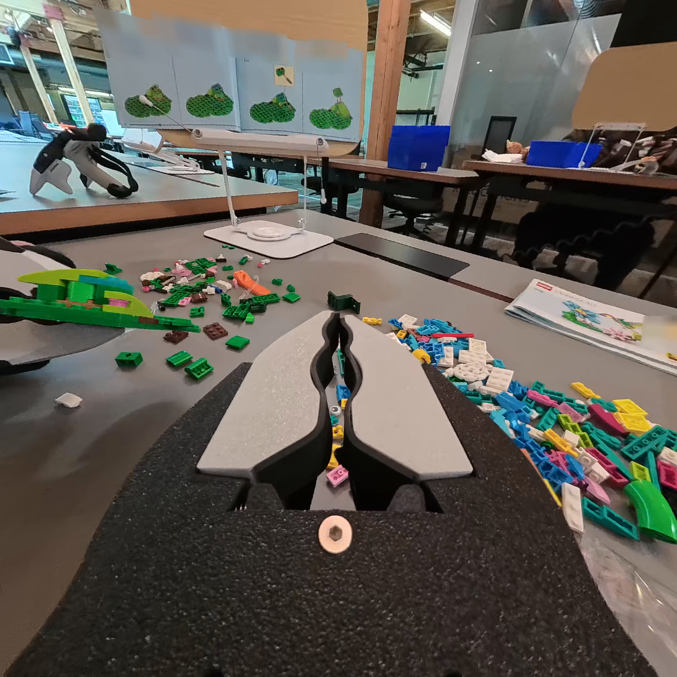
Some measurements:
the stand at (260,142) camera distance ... 456 millimeters
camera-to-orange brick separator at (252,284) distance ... 381 millimeters
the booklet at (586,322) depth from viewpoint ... 345 millimeters
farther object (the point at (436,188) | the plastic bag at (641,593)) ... the point at (436,188)
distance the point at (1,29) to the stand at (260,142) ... 7646 millimeters
